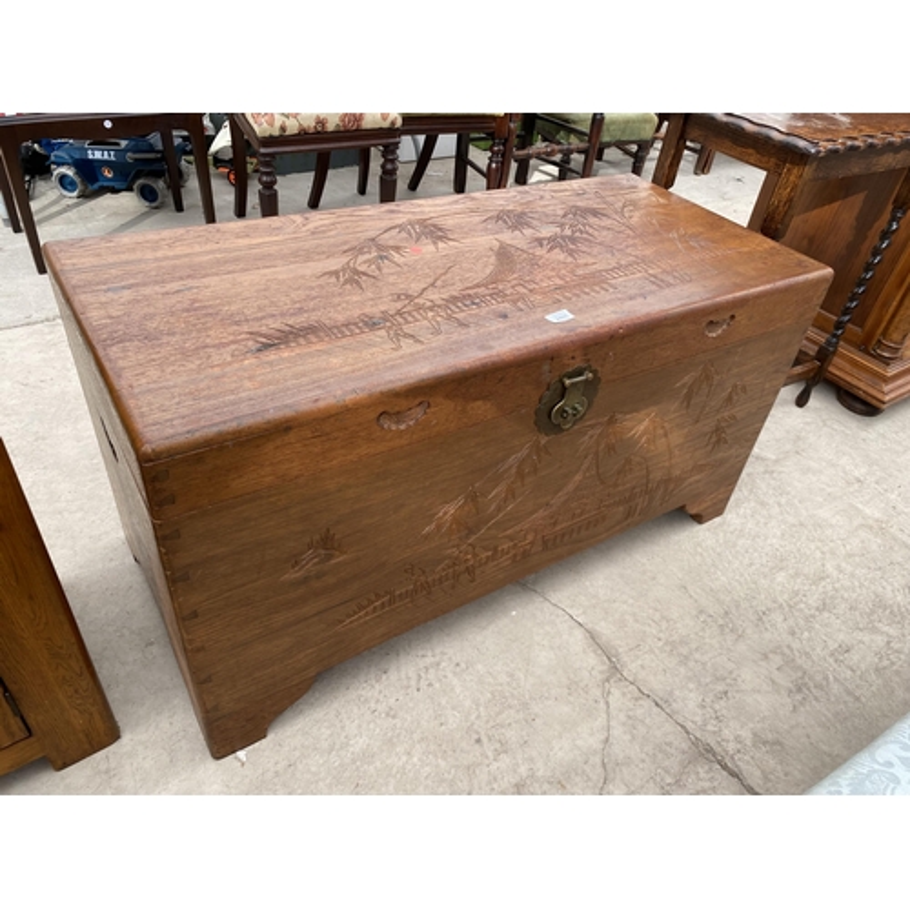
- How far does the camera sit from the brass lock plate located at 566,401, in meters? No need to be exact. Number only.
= 1.19
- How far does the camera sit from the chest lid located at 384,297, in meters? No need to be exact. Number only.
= 1.18
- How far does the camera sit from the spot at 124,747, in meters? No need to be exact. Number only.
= 1.25
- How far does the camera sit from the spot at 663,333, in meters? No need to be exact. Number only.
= 1.23
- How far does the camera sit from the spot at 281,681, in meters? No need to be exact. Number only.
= 1.21
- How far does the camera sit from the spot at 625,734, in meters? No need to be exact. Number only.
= 1.32
